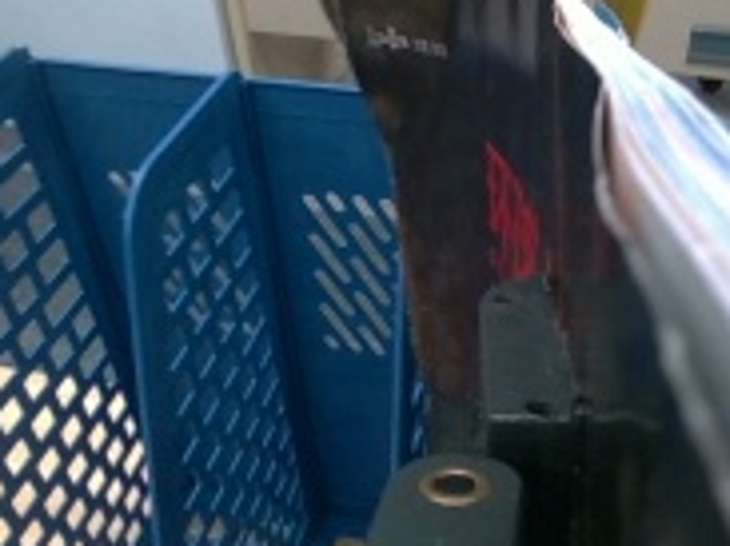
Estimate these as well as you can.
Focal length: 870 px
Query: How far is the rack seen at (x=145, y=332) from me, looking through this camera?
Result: Approximately 27.7 cm.
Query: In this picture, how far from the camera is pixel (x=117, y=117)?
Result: Approximately 34.4 cm.
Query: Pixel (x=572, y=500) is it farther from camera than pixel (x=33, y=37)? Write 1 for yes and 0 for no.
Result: 0
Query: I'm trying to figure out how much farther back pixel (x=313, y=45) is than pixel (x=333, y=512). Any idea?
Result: Approximately 136.0 cm.
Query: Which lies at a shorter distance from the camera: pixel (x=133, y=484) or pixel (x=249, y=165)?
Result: Pixel (x=249, y=165).
